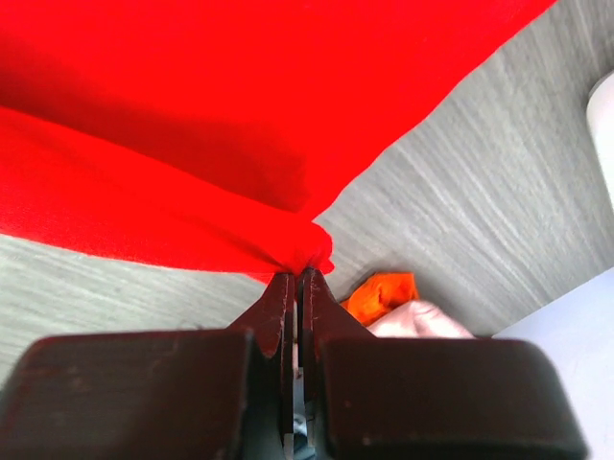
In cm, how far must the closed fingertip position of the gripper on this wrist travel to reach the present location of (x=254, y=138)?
6.2

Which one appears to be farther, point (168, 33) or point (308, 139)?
point (308, 139)

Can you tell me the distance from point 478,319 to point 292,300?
0.838 feet

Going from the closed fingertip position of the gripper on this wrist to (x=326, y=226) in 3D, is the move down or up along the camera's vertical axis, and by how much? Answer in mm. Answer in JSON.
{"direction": "up", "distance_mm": 20}

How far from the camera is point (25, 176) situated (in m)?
0.147

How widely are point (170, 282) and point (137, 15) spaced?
0.135 metres

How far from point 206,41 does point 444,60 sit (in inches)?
3.71

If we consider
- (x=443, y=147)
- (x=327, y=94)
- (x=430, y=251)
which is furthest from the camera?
(x=430, y=251)

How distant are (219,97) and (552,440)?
147 millimetres

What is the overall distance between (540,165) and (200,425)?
232 millimetres

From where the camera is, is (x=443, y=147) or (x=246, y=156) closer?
(x=246, y=156)

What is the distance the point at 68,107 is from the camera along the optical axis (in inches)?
5.51

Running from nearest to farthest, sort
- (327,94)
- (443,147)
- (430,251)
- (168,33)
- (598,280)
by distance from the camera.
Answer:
(168,33)
(327,94)
(443,147)
(430,251)
(598,280)

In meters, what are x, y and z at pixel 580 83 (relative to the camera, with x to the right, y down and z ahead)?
(0.131, -0.070, 0.178)

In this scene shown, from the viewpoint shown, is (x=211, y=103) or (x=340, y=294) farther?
(x=340, y=294)

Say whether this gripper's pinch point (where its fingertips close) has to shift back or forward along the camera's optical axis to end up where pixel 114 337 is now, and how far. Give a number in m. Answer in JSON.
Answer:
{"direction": "back", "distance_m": 0.115}

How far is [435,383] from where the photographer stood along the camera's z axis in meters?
0.032

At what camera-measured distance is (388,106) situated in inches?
6.33

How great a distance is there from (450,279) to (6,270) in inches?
10.28

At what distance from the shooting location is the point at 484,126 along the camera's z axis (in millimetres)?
184

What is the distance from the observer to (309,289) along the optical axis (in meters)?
0.113

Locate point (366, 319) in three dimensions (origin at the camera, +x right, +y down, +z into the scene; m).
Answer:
(0.036, 0.055, 0.229)

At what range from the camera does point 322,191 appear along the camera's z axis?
0.182 metres

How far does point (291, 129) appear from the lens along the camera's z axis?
16.1 cm

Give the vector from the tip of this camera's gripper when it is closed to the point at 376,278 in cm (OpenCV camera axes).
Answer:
(4.5, 1.2, 8.3)

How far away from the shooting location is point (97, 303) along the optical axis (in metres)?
0.210

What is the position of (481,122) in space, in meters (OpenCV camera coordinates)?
(0.084, -0.052, 0.182)
